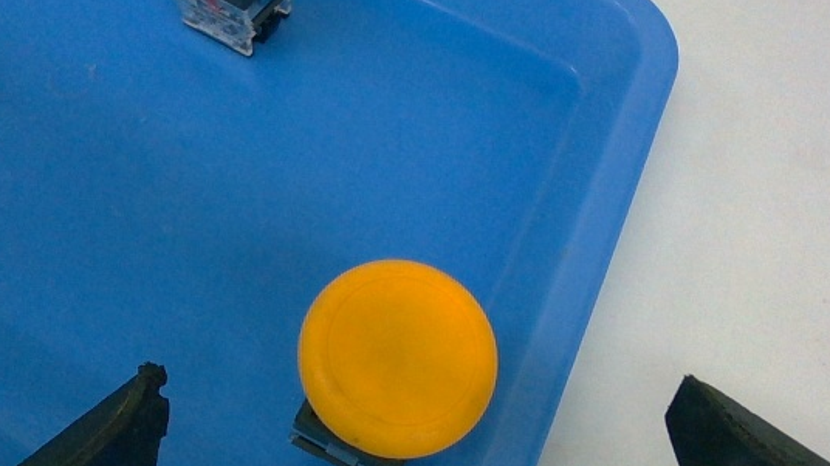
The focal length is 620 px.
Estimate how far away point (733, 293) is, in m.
0.214
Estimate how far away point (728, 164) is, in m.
0.237
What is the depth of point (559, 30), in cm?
24.0
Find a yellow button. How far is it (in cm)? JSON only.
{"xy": [398, 342], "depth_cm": 11.8}
